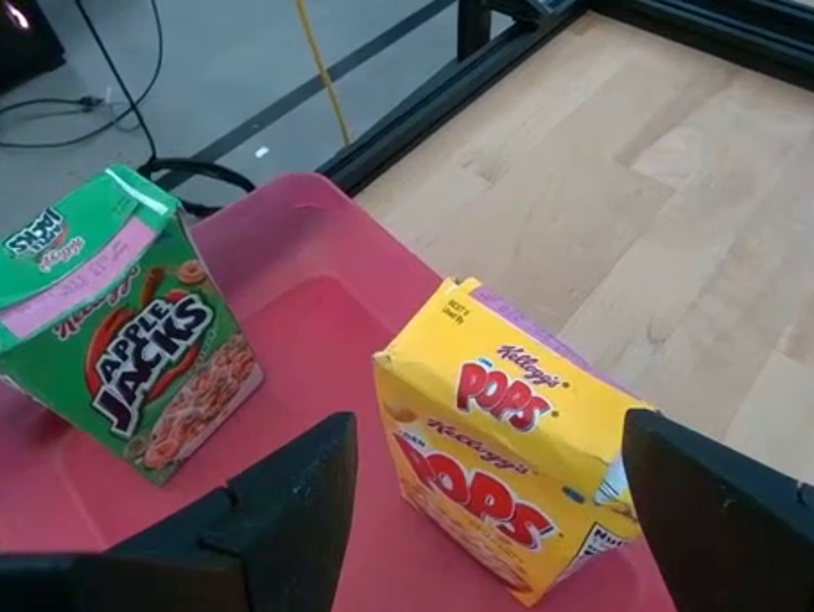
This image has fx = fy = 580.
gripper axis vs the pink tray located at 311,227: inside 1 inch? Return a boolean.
False
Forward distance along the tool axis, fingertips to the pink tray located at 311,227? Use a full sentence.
Along where the gripper points, the separation between its tips and the pink tray located at 311,227 is 210 millimetres.
